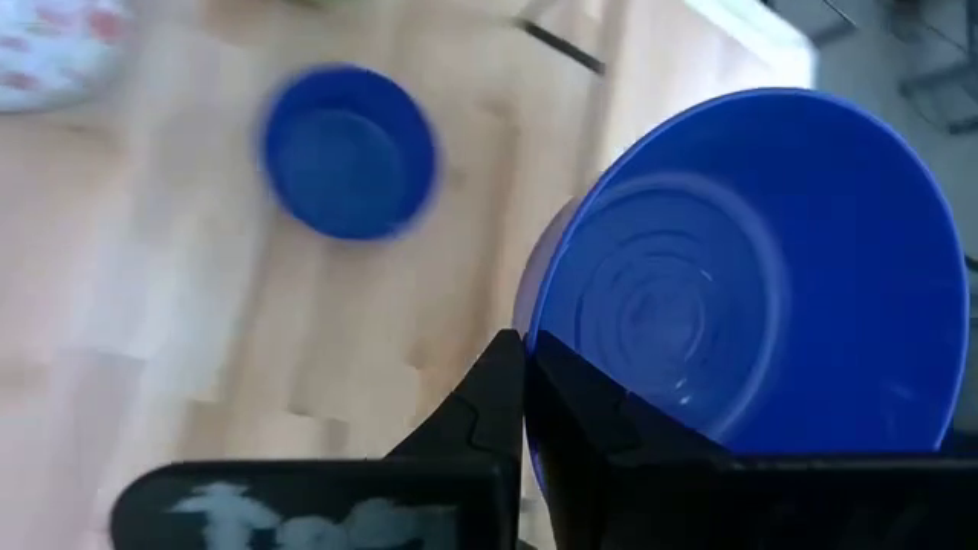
The blue bowl seen at (347, 144): how wide?

118mm

